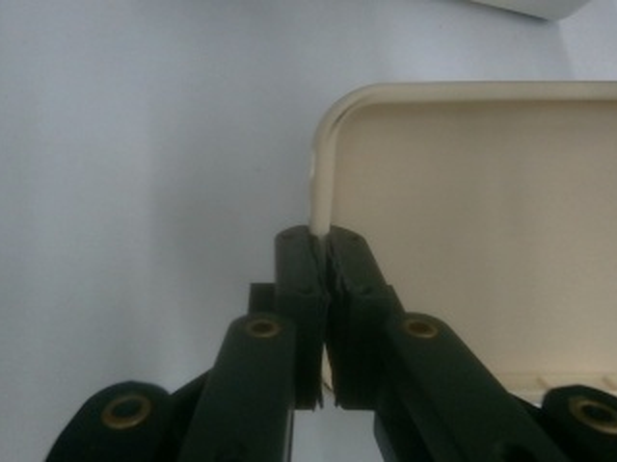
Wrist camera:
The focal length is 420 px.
**Question:** How long would a straight line from point [47, 389] to the case at [506, 210] be, in centimetres?
**Answer:** 17.5

**Question:** So how far is point [64, 106] from point [515, 301], in centimetres?
**Answer:** 19.5

**Question:** does point [168, 31] sit closer to the lens than the case at [506, 210] does
Return a boolean.
**Answer:** False

**Question:** What's the camera's distance to point [47, 283], in centimetres?
**Answer:** 14.8

**Question:** How far from the camera would you say point [151, 268] is, in centimetres?
**Answer:** 16.4

**Question:** If you measured from the camera, would point [592, 31] or point [47, 389] be closer?
**Answer:** point [47, 389]

**Question:** Find the depth of point [515, 301]. Report lengths in centimetres.
**Answer:** 16.0

